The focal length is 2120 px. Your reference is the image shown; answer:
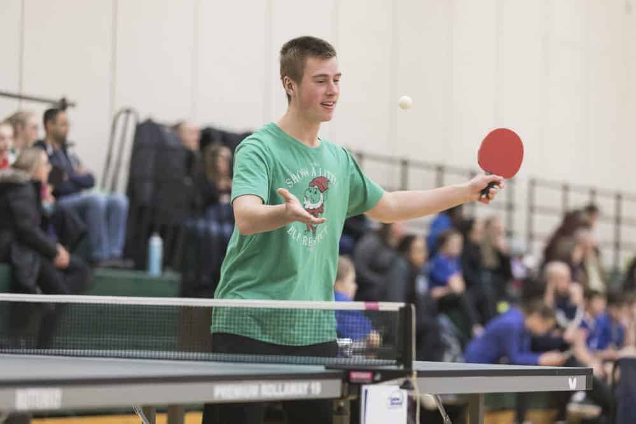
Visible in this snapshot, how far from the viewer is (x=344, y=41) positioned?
24.2m

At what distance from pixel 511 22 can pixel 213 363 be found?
72.2ft

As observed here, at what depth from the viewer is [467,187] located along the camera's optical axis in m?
7.70

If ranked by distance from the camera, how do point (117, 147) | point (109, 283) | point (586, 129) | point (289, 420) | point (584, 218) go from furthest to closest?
point (586, 129) → point (584, 218) → point (117, 147) → point (109, 283) → point (289, 420)

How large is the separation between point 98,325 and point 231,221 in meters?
9.04

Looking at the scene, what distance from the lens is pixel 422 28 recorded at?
85.2ft

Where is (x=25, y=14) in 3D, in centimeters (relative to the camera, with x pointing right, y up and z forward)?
(-251, 169, 1811)

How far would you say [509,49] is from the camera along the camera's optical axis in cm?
2819

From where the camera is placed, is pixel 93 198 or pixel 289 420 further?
pixel 93 198

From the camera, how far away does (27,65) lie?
18234mm

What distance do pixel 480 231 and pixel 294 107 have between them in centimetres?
1590

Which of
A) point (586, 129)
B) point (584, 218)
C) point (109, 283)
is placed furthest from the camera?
point (586, 129)

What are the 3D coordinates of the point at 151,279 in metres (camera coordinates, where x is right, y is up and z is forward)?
(-1.34, -0.54, 17.02)

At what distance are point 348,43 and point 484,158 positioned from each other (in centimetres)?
1647

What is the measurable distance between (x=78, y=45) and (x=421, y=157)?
7975mm

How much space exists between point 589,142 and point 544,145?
5.92 feet

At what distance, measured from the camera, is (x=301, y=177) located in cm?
702

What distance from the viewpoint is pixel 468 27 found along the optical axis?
27141 millimetres

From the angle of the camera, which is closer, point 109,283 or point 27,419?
point 27,419

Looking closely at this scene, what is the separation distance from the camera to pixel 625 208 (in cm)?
3209

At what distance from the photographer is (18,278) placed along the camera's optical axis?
14.0 meters

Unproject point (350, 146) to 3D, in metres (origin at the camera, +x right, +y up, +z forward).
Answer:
(0.38, 0.76, 24.47)
